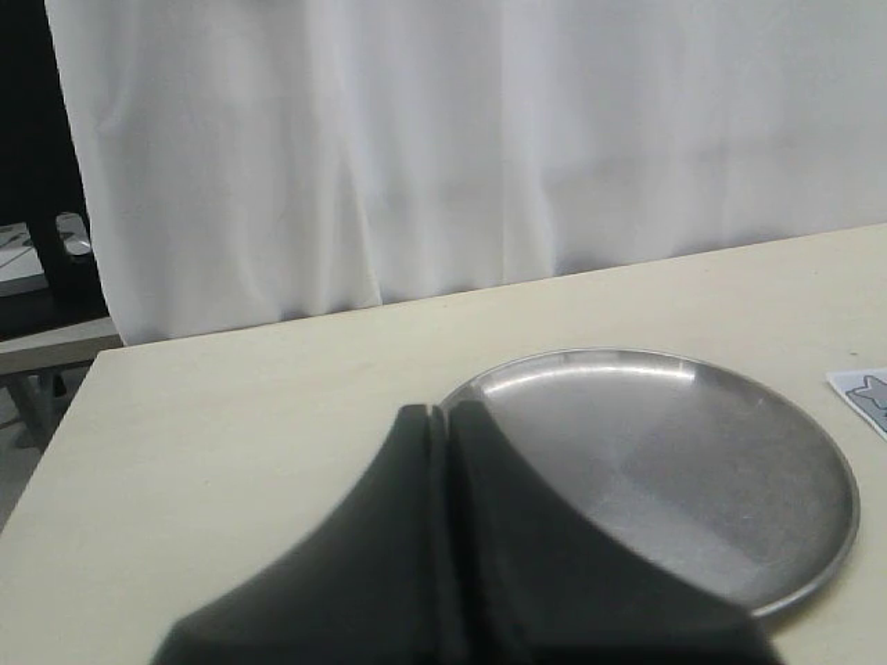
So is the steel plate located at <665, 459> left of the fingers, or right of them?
right

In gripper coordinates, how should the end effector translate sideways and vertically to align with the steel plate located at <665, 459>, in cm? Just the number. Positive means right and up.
[14, -17]

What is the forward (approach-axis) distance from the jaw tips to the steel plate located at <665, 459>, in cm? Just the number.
27

